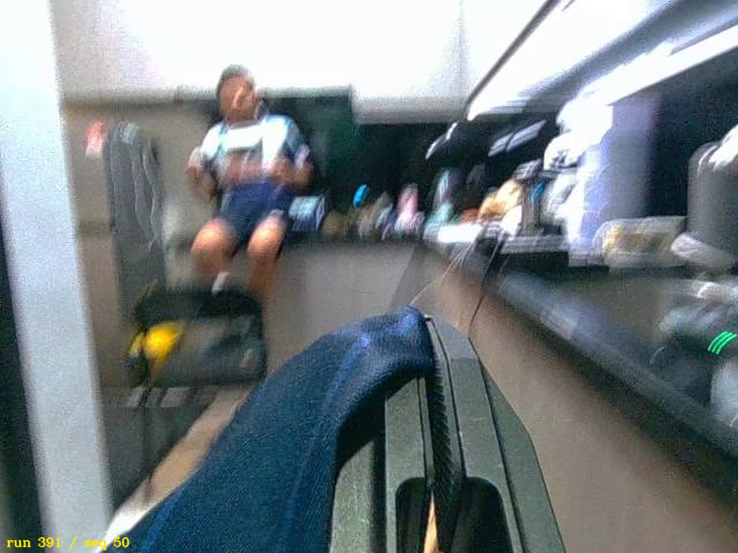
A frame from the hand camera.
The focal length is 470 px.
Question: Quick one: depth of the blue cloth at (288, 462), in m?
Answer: About 0.066 m

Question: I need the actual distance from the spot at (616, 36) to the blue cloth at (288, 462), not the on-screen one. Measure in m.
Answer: About 1.252 m

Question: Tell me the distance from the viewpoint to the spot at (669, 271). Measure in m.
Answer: About 0.873 m

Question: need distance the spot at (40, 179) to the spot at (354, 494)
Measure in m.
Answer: About 1.133 m

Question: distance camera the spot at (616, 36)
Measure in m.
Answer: About 1.037 m

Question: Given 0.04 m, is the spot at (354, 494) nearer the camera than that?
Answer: No

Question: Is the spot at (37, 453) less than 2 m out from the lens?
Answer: Yes

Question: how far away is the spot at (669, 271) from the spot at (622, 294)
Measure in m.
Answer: About 0.115 m

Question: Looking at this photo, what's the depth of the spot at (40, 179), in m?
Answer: About 0.947 m

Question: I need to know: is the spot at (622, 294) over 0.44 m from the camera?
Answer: Yes

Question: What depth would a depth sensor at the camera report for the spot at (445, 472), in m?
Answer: About 0.068 m

